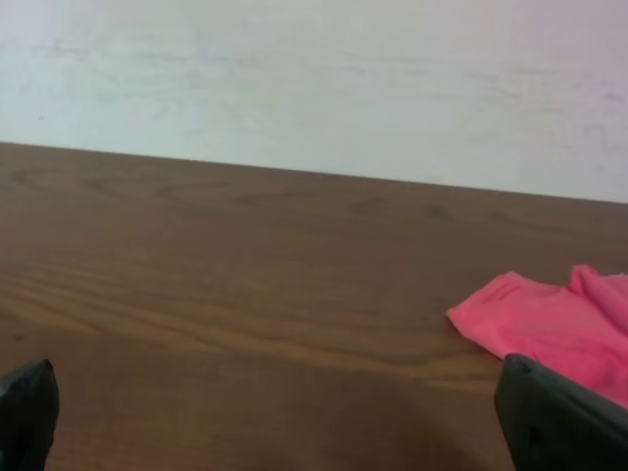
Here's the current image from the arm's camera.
### Out of point (505, 348) and point (326, 29), which is closer in?
Point (505, 348) is nearer.

### Which is nearer to us in this shot, point (561, 321) or point (487, 221)?
Point (561, 321) is the nearer one.

### If I'm looking through this camera, how far away is point (431, 195)? (Unit: centimetres)
Depth: 57.0 centimeters.

### Could you figure out which of point (218, 130) and point (320, 379) is farther away?
It would be point (218, 130).

### I'd like to know the distance between point (561, 321) and point (320, 379). (Unit: centimetres)
approx 16.9 centimeters

### How distant is point (218, 130) from point (487, 221)? (Unit: centimetres)
Just about 35.1 centimeters.

### How far is point (326, 29) located from point (505, 348)? (Unit: centimetres)
It comes to 38.1 centimeters.

